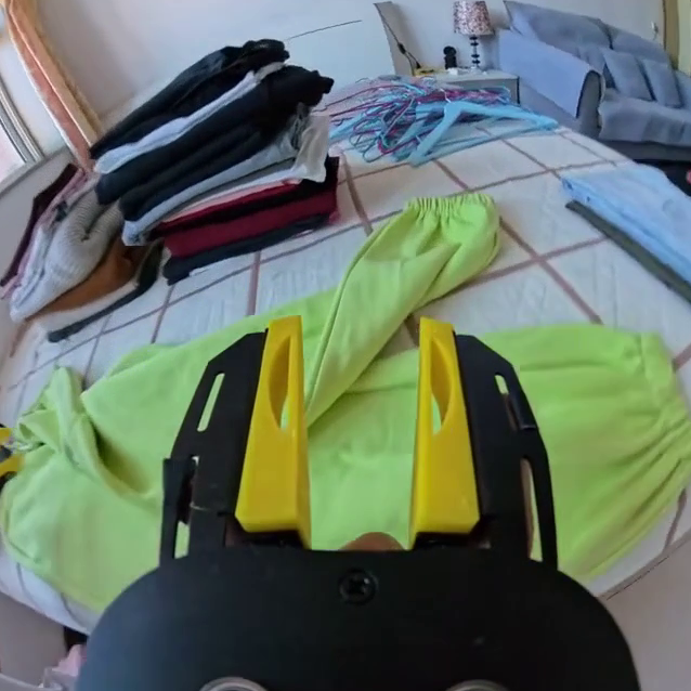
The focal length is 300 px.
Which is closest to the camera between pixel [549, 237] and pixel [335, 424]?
Pixel [335, 424].
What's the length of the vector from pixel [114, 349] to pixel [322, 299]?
46.2 centimeters.
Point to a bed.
[537, 263]
